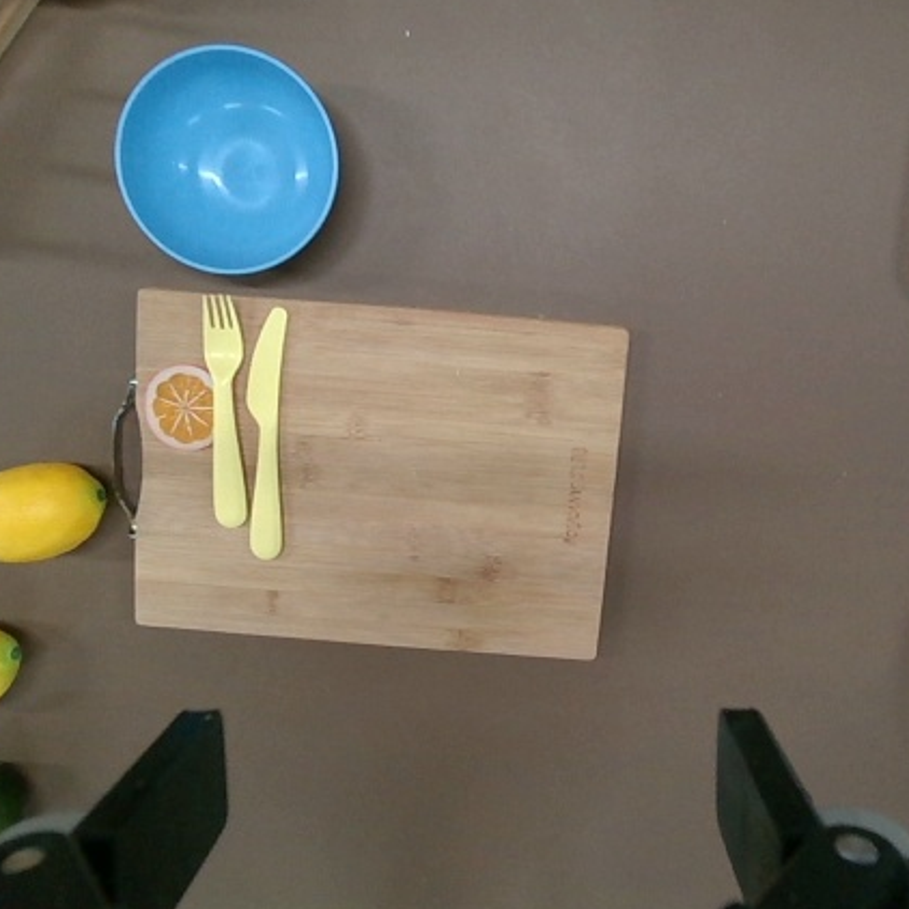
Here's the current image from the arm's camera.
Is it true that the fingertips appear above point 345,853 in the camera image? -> yes
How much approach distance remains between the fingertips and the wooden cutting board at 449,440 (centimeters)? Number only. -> 40.6
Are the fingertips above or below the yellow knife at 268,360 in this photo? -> below
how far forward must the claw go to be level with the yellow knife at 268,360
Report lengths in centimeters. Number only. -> 39.9
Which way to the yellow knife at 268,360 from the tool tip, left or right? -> left
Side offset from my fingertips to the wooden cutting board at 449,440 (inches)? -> left by 1.7
